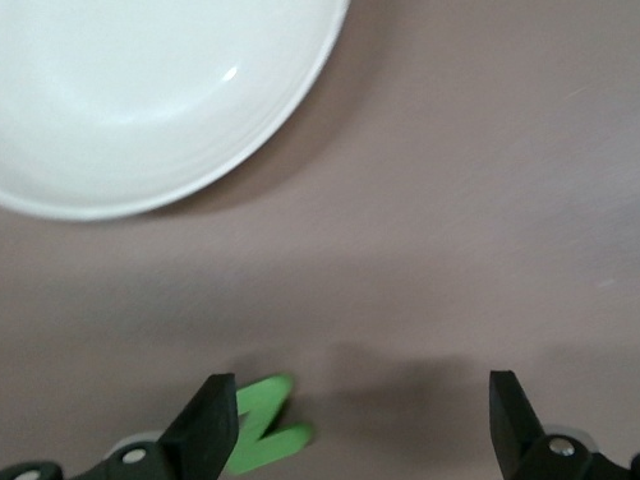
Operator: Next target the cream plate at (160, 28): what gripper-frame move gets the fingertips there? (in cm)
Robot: left: 9.0, then up: 13.0, then forward: 6.4
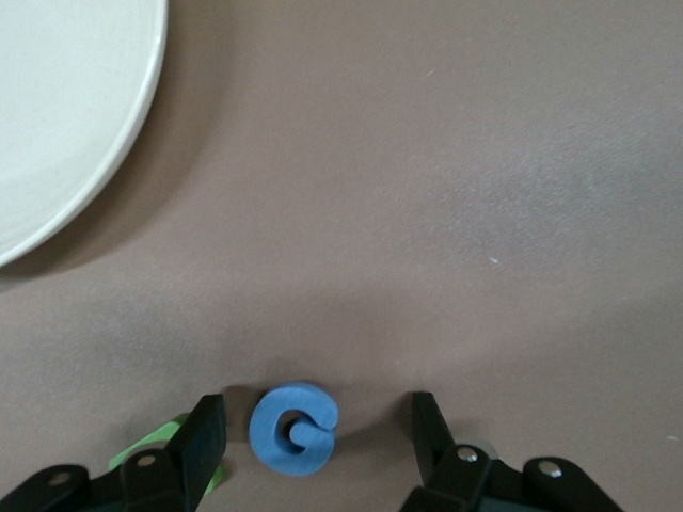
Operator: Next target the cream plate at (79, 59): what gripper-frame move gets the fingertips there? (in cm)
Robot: left: 9.3, then up: 13.7, then forward: 1.3
